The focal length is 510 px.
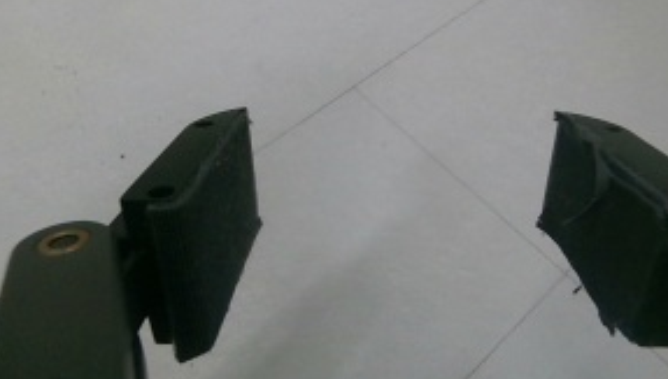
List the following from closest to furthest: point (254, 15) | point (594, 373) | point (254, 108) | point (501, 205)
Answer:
point (594, 373)
point (501, 205)
point (254, 108)
point (254, 15)

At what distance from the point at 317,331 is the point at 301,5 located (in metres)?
0.126

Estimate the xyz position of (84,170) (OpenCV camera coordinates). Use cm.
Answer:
(-7.7, -0.6, 16.2)

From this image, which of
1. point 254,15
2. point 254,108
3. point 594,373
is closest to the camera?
point 594,373

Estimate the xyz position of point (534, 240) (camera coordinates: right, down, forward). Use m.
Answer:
(0.060, 0.015, 0.146)

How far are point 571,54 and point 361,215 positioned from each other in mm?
103

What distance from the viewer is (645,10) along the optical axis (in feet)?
0.631

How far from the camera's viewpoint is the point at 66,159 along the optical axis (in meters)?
0.165

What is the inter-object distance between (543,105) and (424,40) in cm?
5.0

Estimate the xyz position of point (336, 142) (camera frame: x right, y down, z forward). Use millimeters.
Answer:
(1, -15, 165)

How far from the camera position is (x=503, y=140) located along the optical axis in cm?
16.4

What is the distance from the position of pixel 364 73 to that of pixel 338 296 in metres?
0.082

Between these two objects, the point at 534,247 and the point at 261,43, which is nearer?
the point at 534,247

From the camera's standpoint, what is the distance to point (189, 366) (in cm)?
13.2

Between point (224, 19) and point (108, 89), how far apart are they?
0.050 m

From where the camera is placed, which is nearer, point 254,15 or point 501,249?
point 501,249

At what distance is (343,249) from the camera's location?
0.481 ft

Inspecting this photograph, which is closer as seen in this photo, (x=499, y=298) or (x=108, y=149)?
(x=499, y=298)

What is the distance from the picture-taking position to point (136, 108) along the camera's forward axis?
174mm

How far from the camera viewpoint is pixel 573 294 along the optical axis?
0.138 m

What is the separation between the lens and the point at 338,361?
131 millimetres

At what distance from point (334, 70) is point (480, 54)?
0.054 metres

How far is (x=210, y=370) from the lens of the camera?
0.131 meters
